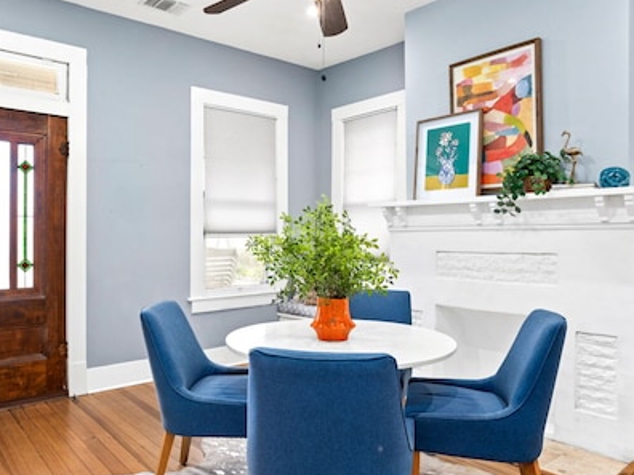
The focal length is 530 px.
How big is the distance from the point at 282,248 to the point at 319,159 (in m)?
3.47

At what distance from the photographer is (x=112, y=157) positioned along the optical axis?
411 cm

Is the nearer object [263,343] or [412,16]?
[263,343]

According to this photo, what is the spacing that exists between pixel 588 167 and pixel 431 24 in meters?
1.65

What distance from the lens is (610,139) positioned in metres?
3.13

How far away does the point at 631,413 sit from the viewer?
9.55ft

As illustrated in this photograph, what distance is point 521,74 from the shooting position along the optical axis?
3509 millimetres

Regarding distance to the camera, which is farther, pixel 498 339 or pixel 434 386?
pixel 498 339

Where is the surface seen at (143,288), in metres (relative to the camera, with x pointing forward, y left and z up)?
(4.29, 1.45, -0.43)

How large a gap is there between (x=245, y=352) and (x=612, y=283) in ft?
6.96

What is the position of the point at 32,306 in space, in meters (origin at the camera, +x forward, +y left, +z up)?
(3.71, 2.06, -0.50)

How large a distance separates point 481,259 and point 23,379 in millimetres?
3305

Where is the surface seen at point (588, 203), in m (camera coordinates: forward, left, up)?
(3.02, -1.51, 0.19)

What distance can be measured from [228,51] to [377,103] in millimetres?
1475

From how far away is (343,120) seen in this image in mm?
5387

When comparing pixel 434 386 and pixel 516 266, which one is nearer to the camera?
pixel 434 386

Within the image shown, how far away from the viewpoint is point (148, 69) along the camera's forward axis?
4338 mm

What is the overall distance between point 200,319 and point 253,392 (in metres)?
3.24

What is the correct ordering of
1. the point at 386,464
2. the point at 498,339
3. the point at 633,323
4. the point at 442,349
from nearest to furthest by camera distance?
the point at 386,464 < the point at 442,349 < the point at 633,323 < the point at 498,339

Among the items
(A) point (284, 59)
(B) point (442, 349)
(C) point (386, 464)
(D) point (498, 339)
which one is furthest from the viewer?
(A) point (284, 59)

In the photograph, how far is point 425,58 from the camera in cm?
410

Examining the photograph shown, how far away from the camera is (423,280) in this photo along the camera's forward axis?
3.83 m

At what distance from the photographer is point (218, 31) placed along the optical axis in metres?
4.53
